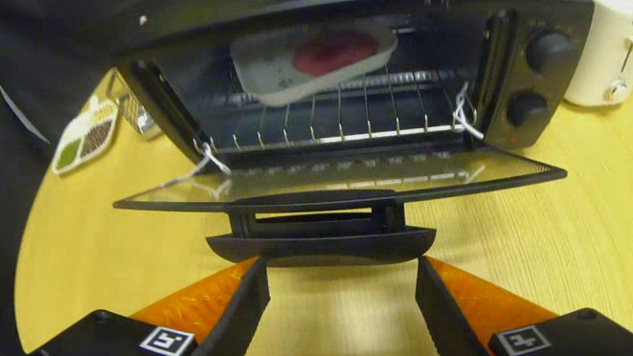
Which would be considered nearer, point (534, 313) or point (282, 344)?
point (534, 313)

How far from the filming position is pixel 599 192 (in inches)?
7.74

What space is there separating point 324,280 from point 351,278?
20mm

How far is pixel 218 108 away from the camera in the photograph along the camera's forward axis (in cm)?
27.5

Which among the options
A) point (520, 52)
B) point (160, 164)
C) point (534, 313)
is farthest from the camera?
point (160, 164)

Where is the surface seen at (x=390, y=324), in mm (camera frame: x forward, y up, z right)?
(183, -117, 46)

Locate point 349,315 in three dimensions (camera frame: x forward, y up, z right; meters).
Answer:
(0.194, -0.111, 0.020)

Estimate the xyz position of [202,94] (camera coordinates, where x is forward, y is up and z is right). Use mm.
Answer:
(252, 82, -103)

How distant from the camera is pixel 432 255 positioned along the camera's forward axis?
8.25 inches

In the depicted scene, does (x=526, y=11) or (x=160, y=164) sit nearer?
(x=526, y=11)

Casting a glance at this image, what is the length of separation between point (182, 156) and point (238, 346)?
280 millimetres

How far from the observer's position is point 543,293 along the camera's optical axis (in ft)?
0.540

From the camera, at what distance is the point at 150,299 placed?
0.732 feet

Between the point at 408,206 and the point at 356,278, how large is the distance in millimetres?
79

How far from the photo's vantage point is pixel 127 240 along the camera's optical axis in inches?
10.52

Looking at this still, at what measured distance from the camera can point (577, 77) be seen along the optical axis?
0.241 meters

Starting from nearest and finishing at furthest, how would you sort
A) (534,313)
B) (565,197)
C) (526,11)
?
(534,313) → (526,11) → (565,197)

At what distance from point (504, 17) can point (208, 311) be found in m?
0.240

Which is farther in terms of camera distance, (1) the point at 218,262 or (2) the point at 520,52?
(1) the point at 218,262

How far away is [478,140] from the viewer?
224 millimetres

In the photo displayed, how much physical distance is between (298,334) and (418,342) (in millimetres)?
81

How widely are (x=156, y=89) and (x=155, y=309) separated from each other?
177mm

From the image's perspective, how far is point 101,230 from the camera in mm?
284
